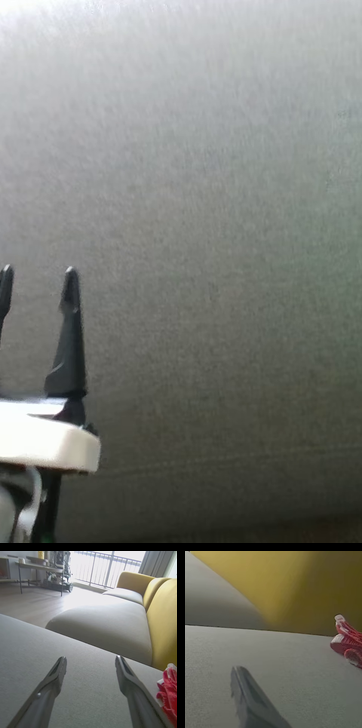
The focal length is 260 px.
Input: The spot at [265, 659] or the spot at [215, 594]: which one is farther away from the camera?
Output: The farther one is the spot at [215, 594].
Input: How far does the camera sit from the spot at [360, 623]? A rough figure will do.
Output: Around 36 inches.
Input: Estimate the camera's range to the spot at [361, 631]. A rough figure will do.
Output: I'd estimate 37 inches.
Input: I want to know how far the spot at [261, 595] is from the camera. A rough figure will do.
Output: About 36 inches.
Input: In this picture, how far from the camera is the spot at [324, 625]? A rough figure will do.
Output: 33 inches or so.
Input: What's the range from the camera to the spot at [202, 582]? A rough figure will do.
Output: Roughly 33 inches.
